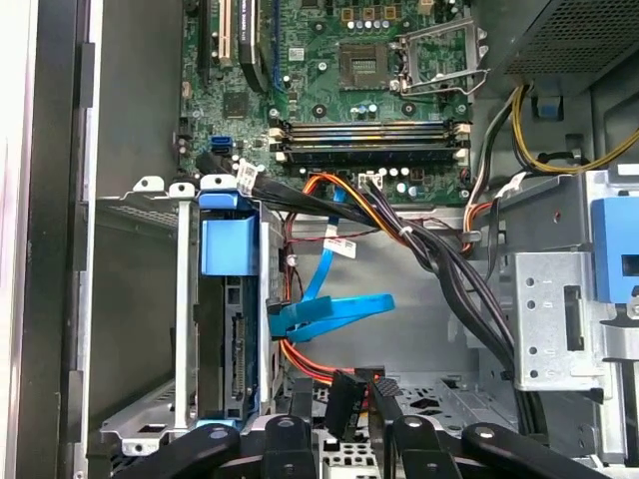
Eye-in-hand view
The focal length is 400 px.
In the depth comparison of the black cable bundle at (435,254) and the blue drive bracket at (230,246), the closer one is the blue drive bracket.
